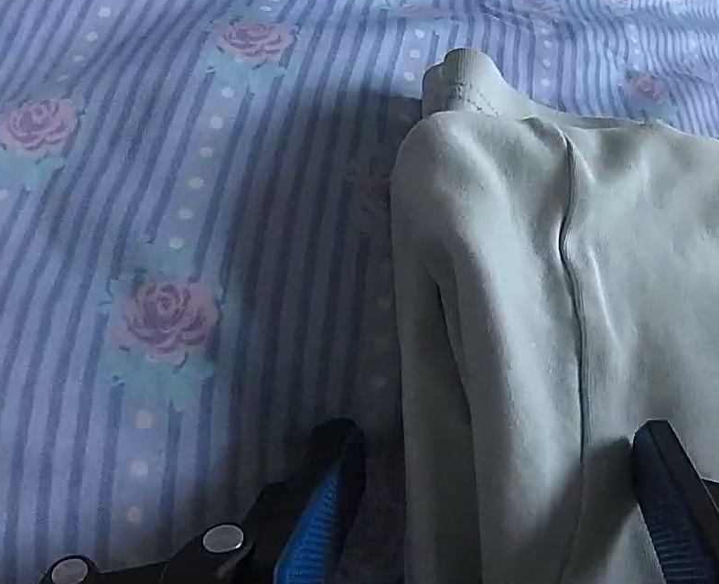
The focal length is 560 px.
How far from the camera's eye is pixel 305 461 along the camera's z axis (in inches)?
3.86

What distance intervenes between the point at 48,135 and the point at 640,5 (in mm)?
281

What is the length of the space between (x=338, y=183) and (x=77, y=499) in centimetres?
9.7

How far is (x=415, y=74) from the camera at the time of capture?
170 mm

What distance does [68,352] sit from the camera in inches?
4.22

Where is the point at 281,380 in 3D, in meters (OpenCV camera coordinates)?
(-0.017, 0.018, 0.117)

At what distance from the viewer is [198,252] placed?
4.93 inches

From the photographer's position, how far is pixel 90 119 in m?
0.134

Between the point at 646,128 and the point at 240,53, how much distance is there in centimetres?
12.6

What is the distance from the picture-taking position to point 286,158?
0.143m

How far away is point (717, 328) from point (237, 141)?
138 millimetres

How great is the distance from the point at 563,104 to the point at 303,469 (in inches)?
6.17

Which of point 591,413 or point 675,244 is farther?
point 675,244

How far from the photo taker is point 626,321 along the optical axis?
0.122m

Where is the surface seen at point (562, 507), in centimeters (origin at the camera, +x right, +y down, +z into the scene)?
(3.6, 4.1, 9.5)

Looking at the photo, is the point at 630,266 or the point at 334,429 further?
the point at 630,266

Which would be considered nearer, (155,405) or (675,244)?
(155,405)

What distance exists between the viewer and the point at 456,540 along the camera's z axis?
0.323 ft

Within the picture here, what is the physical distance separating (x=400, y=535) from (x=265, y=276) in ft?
0.207

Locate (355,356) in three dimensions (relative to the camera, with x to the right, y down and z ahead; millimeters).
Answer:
(-1, 14, 123)

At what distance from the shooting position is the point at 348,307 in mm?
128
